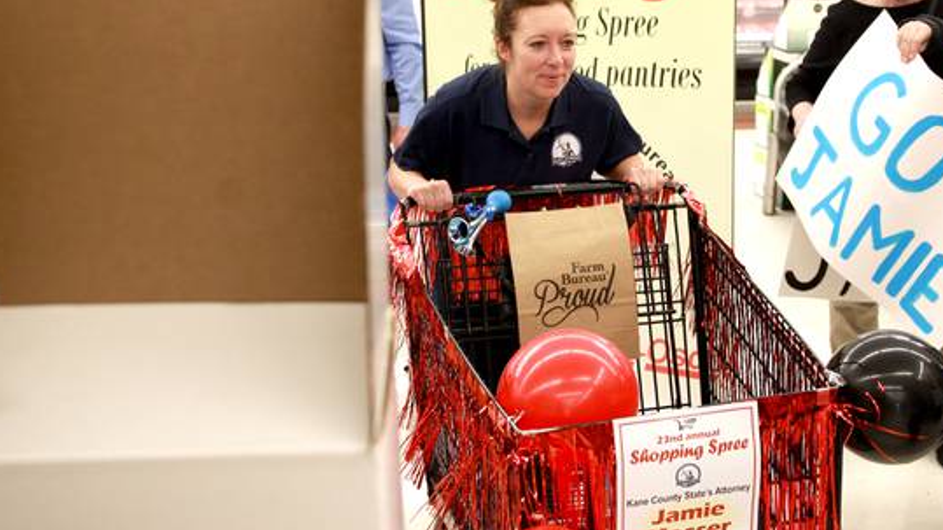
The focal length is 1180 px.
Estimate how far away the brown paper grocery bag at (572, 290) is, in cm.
234.0
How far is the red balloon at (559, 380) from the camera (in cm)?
194.6
